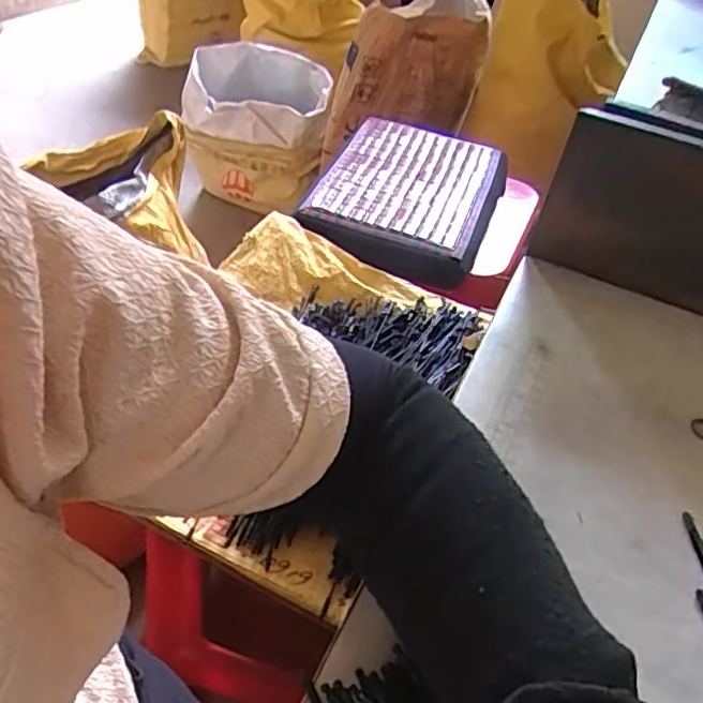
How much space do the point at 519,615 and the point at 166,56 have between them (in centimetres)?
218.3

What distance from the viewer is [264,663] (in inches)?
30.98

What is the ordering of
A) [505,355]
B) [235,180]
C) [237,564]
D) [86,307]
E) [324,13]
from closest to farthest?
1. [86,307]
2. [505,355]
3. [237,564]
4. [324,13]
5. [235,180]

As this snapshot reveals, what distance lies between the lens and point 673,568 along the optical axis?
32.2cm

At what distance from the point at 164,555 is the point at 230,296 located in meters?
0.583

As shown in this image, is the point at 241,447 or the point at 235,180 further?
the point at 235,180

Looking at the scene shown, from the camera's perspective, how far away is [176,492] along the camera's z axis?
21.8 cm

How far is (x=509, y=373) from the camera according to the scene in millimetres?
406

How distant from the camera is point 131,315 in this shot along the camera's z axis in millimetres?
187

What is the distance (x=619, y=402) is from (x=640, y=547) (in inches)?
4.13

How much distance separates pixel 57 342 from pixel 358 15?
4.817 ft

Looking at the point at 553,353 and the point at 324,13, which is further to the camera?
the point at 324,13

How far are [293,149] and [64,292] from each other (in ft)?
4.458

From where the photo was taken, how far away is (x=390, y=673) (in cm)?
26.6

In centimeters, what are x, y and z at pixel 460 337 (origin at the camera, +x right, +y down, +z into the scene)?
(11.4, -1.5, 65.9)

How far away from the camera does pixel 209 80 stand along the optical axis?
1.468 m

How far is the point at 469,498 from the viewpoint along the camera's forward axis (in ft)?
0.765

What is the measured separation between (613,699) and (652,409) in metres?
0.256

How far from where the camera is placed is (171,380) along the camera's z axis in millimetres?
202

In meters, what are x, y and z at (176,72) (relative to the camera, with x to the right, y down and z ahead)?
(-0.549, -0.875, 1.973)

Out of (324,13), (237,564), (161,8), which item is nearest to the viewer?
(237,564)

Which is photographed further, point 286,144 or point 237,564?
point 286,144

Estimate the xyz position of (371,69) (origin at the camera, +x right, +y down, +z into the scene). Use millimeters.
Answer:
(39, -555, 1238)
